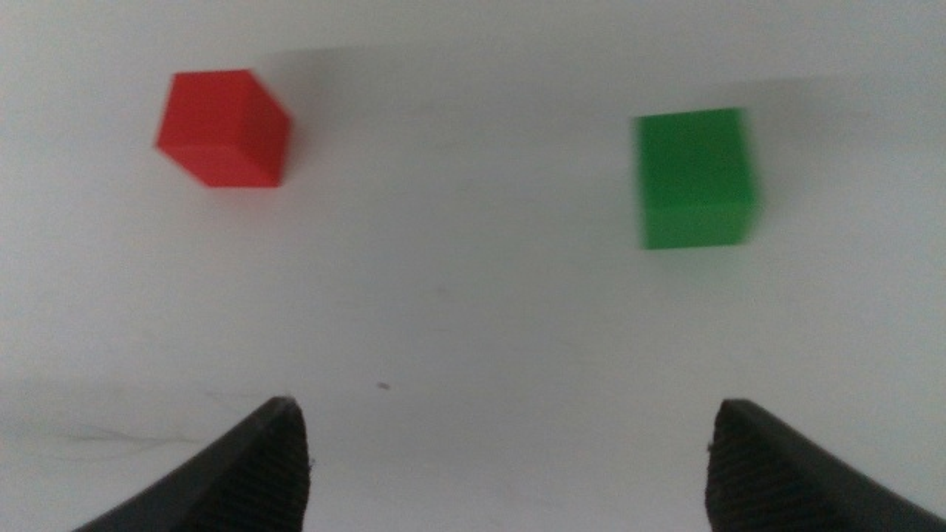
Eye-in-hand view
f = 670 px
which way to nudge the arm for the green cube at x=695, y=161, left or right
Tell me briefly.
Measured against the claw, the green cube at x=695, y=161 lies right.
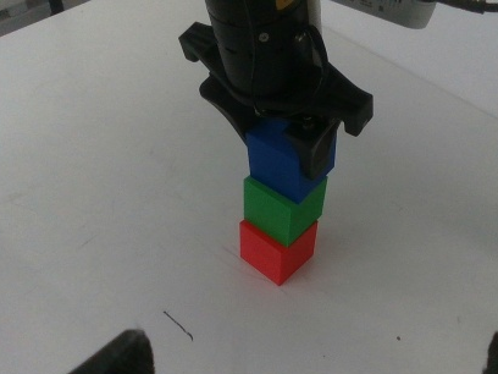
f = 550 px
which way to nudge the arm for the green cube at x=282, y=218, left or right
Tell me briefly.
Measured against the claw, the green cube at x=282, y=218 lies left.
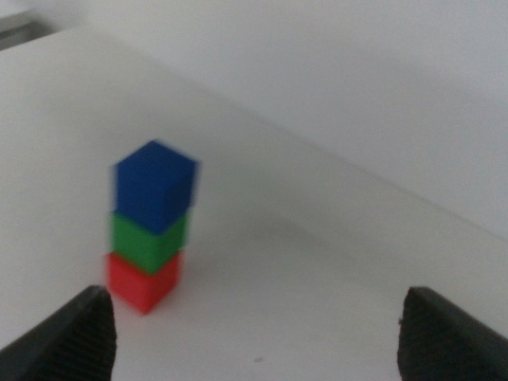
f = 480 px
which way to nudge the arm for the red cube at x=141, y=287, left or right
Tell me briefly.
Measured against the claw, the red cube at x=141, y=287 lies left.
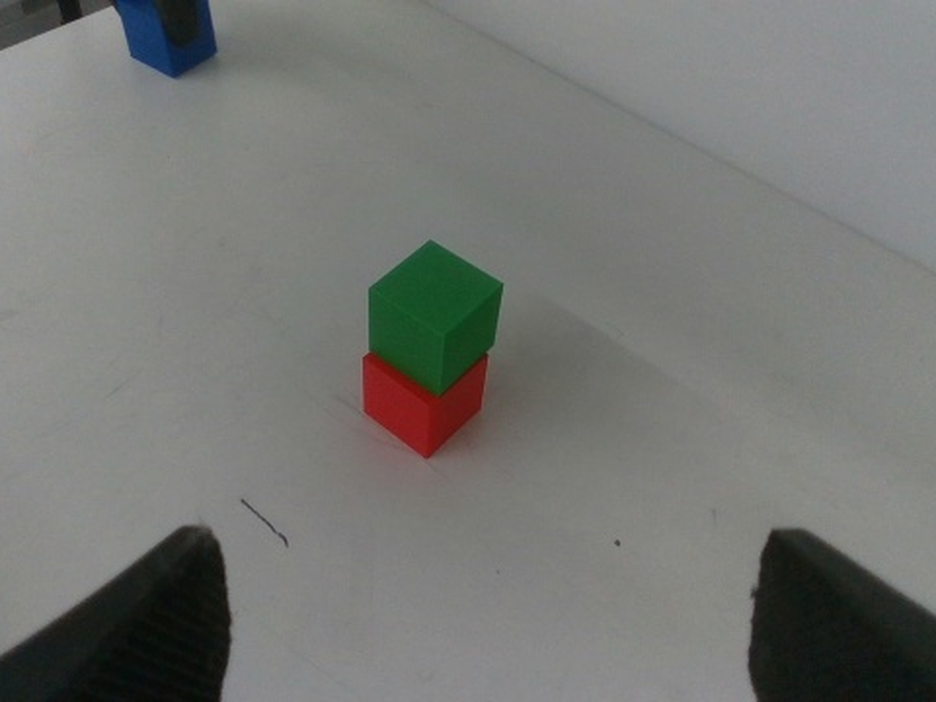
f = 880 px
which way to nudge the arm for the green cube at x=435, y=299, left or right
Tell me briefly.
Measured against the claw, the green cube at x=435, y=299 lies left.
